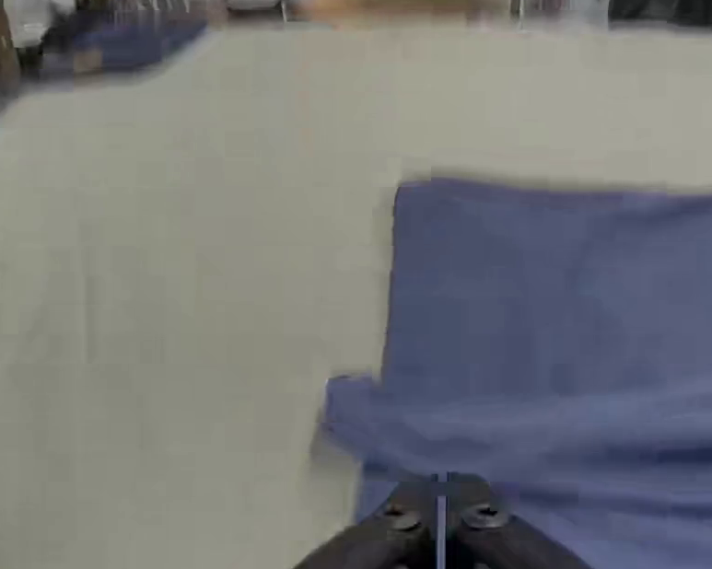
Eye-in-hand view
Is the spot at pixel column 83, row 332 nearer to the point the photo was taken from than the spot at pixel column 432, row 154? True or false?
true
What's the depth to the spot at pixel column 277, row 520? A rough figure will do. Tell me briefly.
Depth: 22 cm.
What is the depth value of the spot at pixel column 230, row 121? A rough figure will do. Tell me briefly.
55 cm from the camera.
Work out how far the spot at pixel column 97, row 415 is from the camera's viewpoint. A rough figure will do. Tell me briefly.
Estimated at 27 cm.
